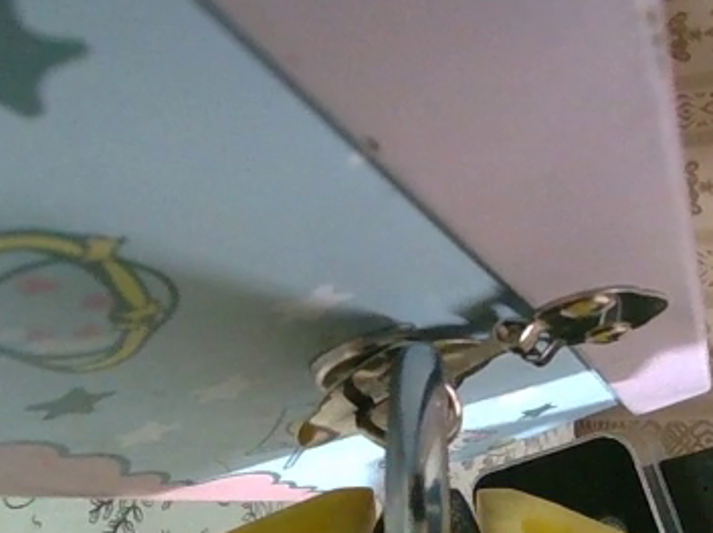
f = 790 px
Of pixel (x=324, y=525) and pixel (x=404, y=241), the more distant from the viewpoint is pixel (x=324, y=525).
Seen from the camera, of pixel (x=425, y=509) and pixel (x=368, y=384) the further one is pixel (x=368, y=384).
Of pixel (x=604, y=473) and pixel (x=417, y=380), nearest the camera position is pixel (x=417, y=380).
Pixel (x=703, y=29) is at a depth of 669 millimetres.
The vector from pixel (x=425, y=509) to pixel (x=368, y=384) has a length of 25 millimetres.
